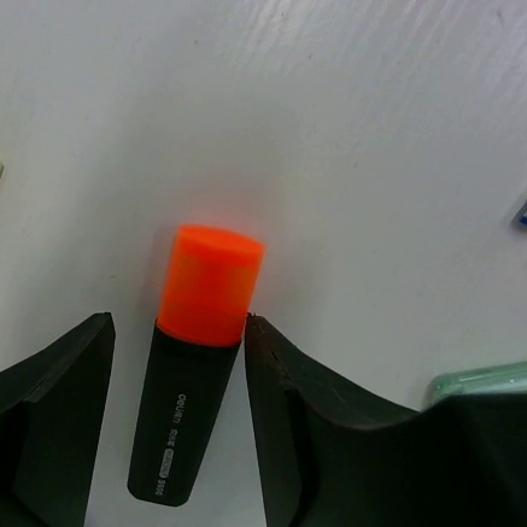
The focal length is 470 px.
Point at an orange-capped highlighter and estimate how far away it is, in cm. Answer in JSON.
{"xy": [214, 262], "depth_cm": 13.6}
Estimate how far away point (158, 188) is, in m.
0.142
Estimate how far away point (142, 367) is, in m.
0.164
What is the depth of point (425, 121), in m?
0.131
